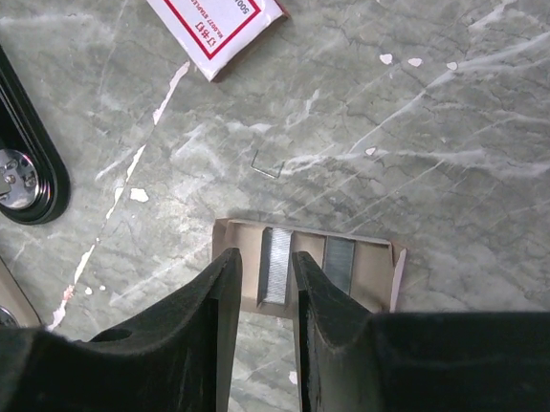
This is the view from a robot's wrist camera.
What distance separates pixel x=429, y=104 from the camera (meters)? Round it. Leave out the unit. 0.16
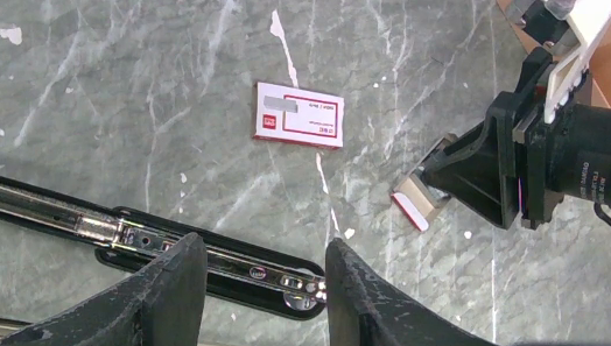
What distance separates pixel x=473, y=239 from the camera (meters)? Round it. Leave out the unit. 0.42
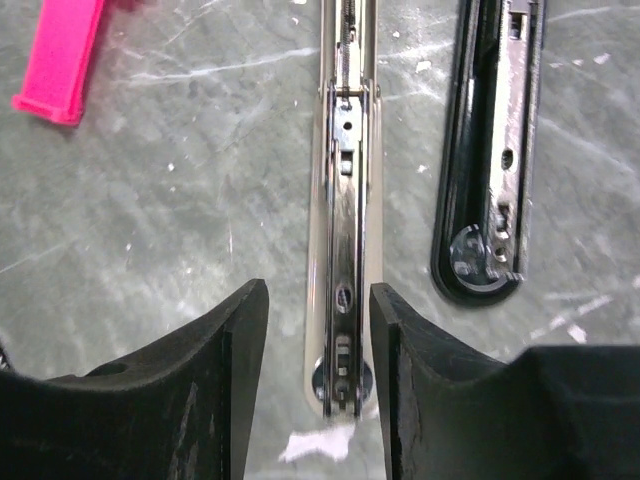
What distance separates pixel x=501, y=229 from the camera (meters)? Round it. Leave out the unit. 0.17
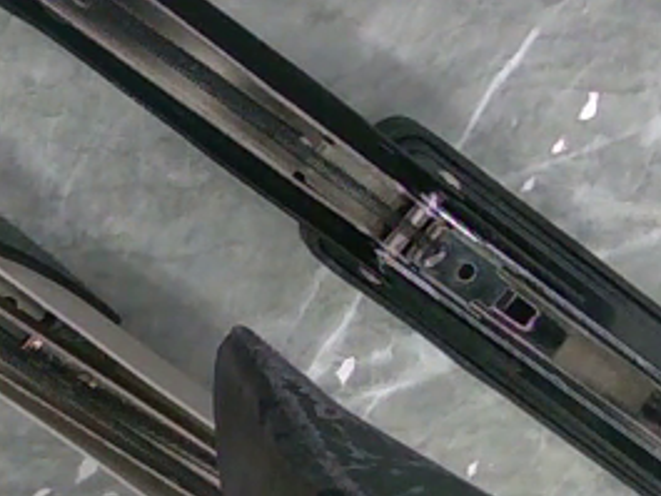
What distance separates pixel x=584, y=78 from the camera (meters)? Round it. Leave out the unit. 0.26
